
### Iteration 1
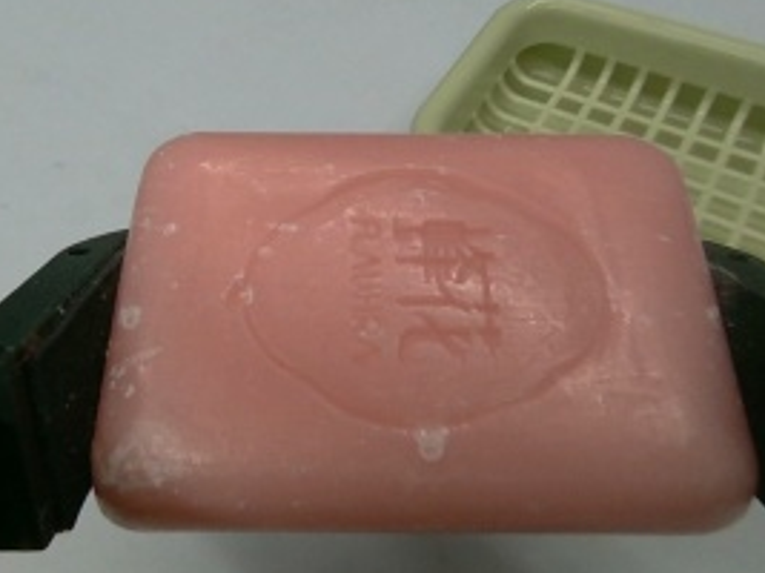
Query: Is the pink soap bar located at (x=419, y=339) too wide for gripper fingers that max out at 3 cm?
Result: yep

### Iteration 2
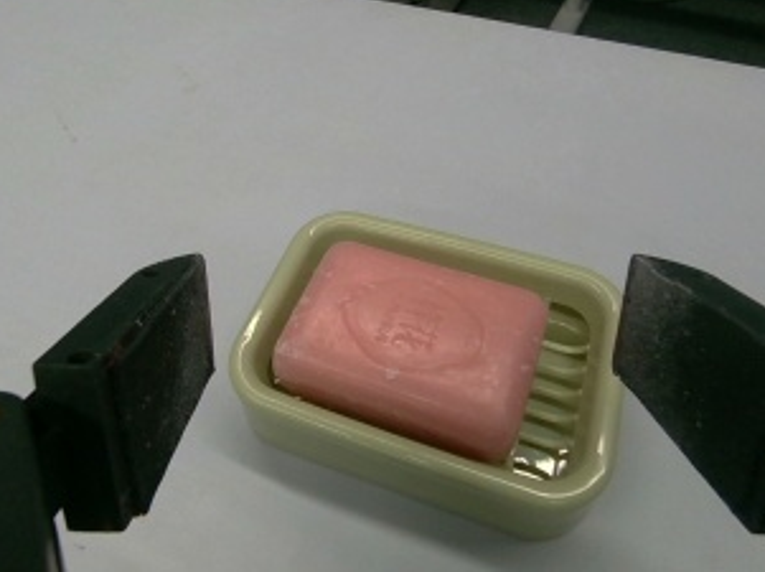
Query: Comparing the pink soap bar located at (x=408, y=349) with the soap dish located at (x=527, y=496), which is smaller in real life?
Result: the pink soap bar
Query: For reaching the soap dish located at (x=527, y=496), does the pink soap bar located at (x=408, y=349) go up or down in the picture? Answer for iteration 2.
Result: down
